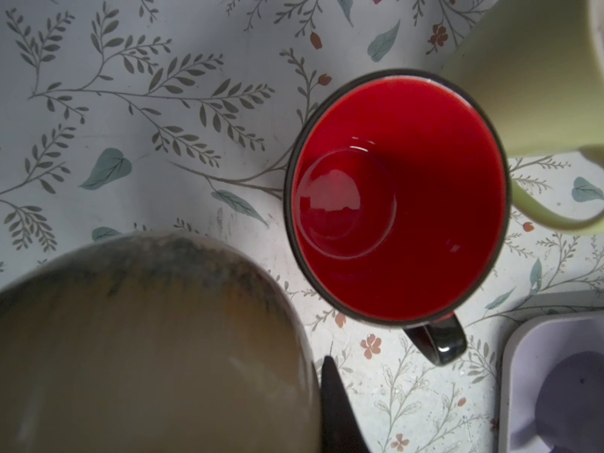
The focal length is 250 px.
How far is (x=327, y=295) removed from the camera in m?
0.092

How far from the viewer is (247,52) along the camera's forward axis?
0.538ft

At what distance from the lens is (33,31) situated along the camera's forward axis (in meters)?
0.151

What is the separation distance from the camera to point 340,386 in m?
0.079

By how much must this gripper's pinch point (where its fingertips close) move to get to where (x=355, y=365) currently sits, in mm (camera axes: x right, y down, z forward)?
(38, 46, 94)

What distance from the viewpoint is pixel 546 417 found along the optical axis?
7.74 inches

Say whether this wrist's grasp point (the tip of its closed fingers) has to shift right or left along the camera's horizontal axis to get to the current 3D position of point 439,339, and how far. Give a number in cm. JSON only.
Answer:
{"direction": "right", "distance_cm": 5.8}

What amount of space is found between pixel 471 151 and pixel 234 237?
13.9 cm

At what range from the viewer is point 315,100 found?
171 mm

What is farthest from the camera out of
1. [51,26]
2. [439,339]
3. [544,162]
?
[544,162]

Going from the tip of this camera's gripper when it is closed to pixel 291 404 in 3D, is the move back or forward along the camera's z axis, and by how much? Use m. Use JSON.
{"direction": "back", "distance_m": 0.040}

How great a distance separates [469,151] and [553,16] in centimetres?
4.6

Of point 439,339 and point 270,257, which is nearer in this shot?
point 439,339

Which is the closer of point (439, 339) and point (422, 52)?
point (439, 339)

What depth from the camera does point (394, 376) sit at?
0.192 meters

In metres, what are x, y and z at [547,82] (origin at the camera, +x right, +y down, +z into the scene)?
(0.092, -0.051, 0.094)

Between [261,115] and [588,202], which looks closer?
[261,115]

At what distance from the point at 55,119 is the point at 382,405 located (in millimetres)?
284

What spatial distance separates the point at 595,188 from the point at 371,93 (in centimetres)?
23.4

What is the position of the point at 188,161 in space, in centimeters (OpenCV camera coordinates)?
(-7.3, -3.9, 16.5)

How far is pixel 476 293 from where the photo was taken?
19.4 centimetres

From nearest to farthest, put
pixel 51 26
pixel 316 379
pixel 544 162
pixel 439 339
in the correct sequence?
pixel 316 379 < pixel 439 339 < pixel 51 26 < pixel 544 162

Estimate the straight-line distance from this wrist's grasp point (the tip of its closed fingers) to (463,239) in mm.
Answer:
87

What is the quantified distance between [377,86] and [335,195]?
0.083 m

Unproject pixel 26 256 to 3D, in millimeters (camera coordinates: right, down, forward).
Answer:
(-169, 17, 159)

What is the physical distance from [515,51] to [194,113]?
0.167 m

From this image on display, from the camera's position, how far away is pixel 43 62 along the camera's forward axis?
0.153 m
